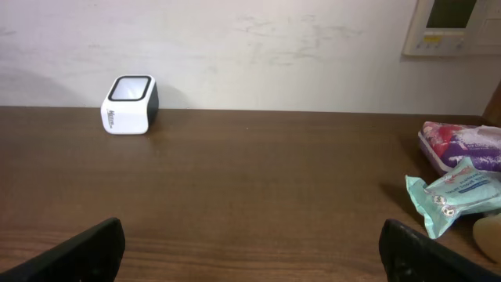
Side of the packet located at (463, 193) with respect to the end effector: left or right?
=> right
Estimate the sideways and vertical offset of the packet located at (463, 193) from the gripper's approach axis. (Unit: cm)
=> right 25.9 cm / down 11.3 cm
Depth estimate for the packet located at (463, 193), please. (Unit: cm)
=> 30.4 cm
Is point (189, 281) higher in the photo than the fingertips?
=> no
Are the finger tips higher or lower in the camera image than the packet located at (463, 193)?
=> lower
